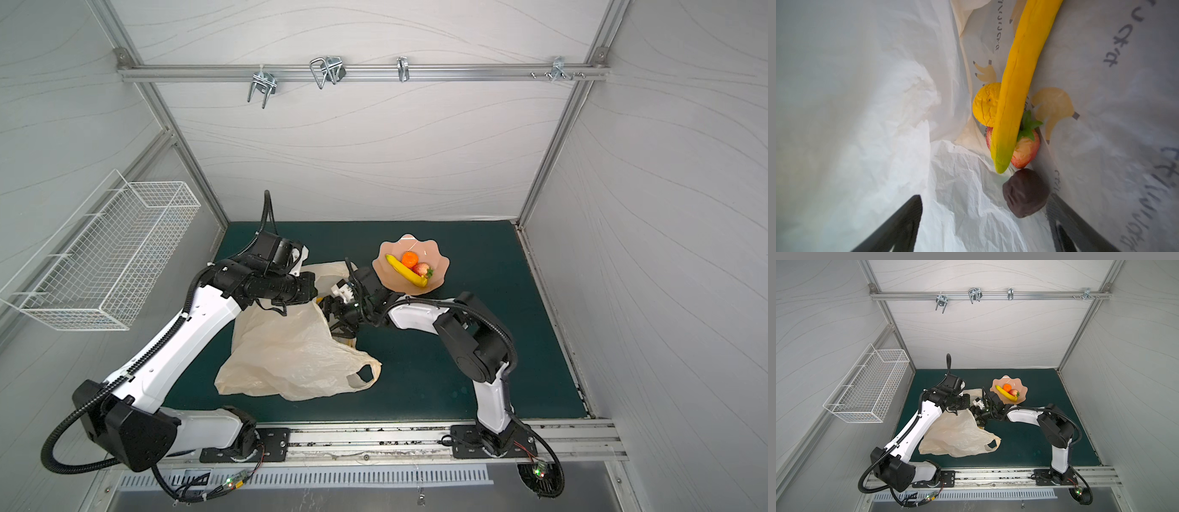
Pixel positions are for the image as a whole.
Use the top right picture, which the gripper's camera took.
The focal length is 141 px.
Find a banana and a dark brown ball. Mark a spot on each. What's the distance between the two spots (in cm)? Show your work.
Banana: pixel (1016, 98), depth ≈ 15.6 cm
Dark brown ball: pixel (1026, 193), depth ≈ 18.5 cm
Gap across the image ≈ 11.4 cm
Depth gap = 18.5 - 15.6 = 2.9 cm
Total distance = √(gap across the image² + depth gap²) = √(11.4² + 2.9²) = 11.8 cm
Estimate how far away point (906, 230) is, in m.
0.081
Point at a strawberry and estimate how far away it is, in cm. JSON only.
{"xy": [1027, 148], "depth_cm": 18.0}
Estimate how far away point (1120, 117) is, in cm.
10.3
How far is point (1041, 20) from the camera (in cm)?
12.6
